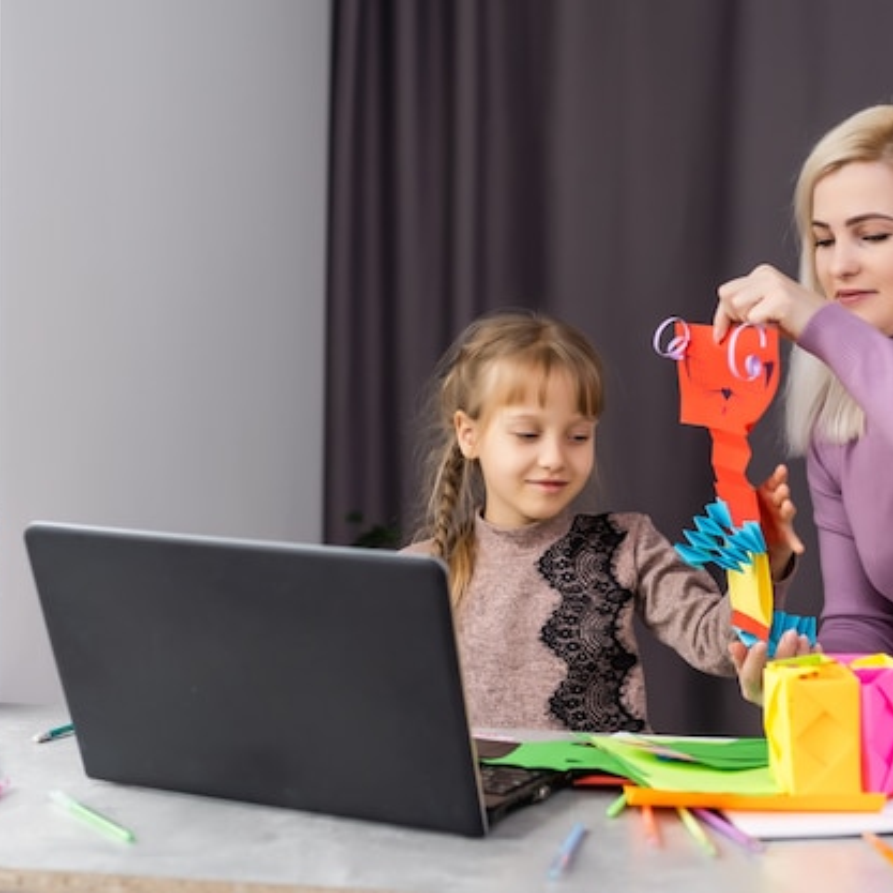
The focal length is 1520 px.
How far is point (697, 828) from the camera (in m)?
1.086
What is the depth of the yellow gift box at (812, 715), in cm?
116.5
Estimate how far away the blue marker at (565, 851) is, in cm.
104.2
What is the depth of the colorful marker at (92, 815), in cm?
112.2
